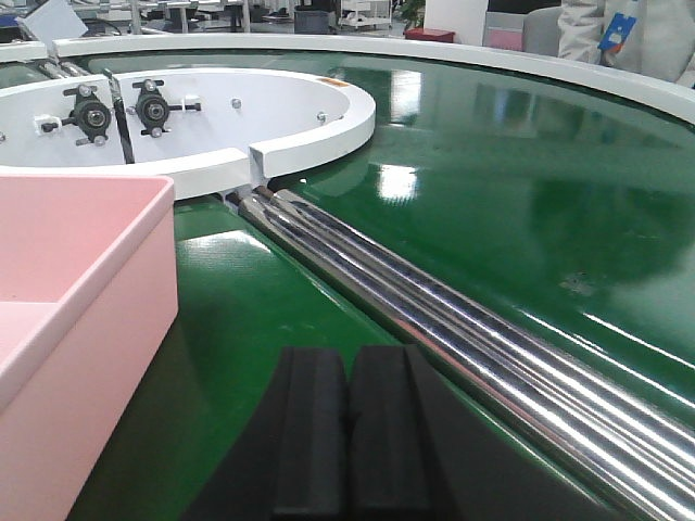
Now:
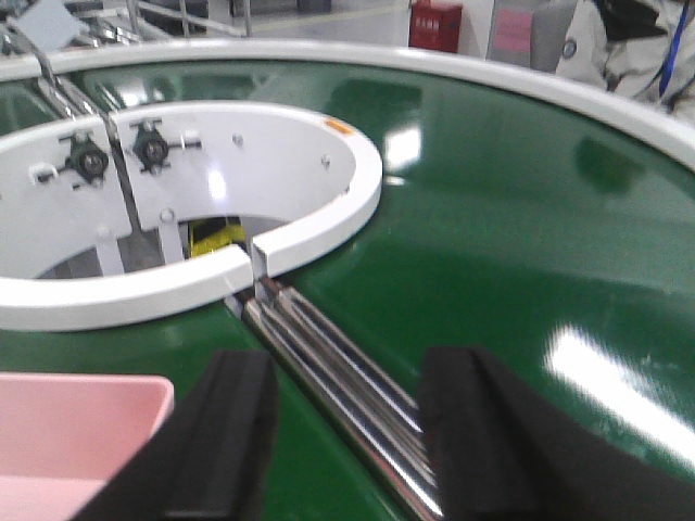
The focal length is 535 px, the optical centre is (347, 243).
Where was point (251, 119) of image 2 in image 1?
[249, 82]
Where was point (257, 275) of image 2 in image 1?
[254, 182]
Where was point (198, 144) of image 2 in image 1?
[197, 108]
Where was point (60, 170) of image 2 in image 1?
[64, 123]
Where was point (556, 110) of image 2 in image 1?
[544, 80]
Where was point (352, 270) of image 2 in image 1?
[346, 180]
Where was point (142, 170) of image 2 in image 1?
[143, 132]
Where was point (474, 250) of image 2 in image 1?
[464, 167]
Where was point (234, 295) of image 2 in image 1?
[230, 196]
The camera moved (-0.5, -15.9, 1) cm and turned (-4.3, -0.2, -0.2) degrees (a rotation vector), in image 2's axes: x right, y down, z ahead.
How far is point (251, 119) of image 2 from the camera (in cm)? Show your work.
Same point in image 1: (249, 82)
Lens distortion: small
Without the rotation = (249, 82) rotated by (4.3, 0.2, 0.2) degrees = (249, 37)
Parallax in y = 37 - 119 = -82 px
Pixels from centre = 37 - 243 = -206 px
Depth = (focal length * move down - pixels from centre * move ahead) / parallax = (535 * (-15.9) - (-206) * 1) / (-82) = (-8506.5 - (-206)) / (-82) = -8300.5 / (-82) = 101.2 cm
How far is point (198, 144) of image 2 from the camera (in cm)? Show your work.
Same point in image 1: (197, 108)
Lens distortion: small
Without the rotation = (197, 108) rotated by (4.3, 0.2, 0.2) degrees = (196, 64)
Parallax in y = 64 - 144 = -80 px
Pixels from centre = 64 - 243 = -179 px
Depth = (focal length * move down - pixels from centre * move ahead) / parallax = (535 * (-15.9) - (-179) * 1) / (-80) = (-8506.5 - (-179)) / (-80) = -8327.5 / (-80) = 104.1 cm
